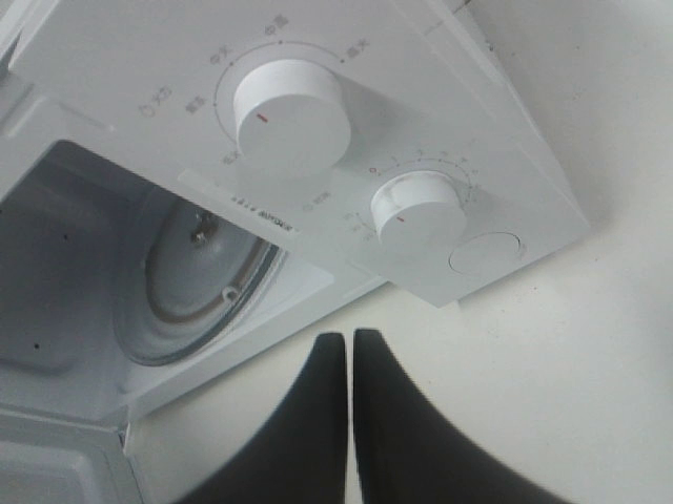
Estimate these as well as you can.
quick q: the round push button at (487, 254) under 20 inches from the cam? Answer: yes
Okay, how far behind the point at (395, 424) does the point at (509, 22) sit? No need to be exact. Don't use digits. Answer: twelve inches
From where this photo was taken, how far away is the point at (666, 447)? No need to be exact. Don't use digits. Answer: nine inches
